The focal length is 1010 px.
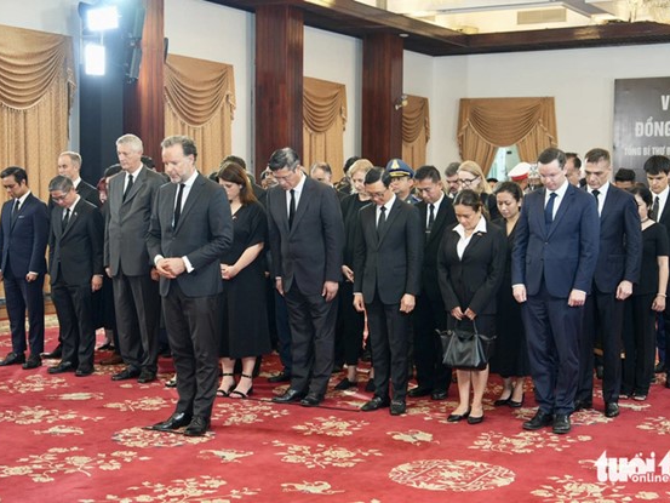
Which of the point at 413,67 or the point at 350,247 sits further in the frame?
the point at 413,67

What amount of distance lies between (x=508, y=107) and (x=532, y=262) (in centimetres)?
1167

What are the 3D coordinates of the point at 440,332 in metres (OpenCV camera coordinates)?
(0.61, 0.47, 5.81)

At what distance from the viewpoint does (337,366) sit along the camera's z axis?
7379 mm

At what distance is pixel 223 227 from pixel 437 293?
5.33 feet

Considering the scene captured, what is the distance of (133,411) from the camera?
5993 millimetres

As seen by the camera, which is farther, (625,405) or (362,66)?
(362,66)

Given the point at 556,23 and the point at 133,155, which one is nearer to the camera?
the point at 133,155

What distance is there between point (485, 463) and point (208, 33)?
870 cm

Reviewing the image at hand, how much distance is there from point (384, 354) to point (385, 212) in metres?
0.86

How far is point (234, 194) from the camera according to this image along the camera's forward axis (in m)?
6.30

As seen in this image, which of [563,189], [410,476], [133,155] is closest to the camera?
[410,476]

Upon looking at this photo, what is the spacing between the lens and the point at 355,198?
708cm

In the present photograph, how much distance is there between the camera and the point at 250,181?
6580mm

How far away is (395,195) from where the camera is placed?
6036 millimetres

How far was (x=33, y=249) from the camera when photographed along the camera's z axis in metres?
7.34

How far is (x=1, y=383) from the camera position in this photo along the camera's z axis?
6805 mm

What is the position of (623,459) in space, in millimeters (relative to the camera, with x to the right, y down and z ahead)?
(1418, 1025, 4939)

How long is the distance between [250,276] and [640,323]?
250 cm

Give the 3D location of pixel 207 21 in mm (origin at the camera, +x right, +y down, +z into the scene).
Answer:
(-1562, -2826, 12384)

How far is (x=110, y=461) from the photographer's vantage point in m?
4.89

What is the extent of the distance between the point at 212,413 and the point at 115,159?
505 centimetres

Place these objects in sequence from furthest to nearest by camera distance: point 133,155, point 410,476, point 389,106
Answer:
point 389,106 → point 133,155 → point 410,476
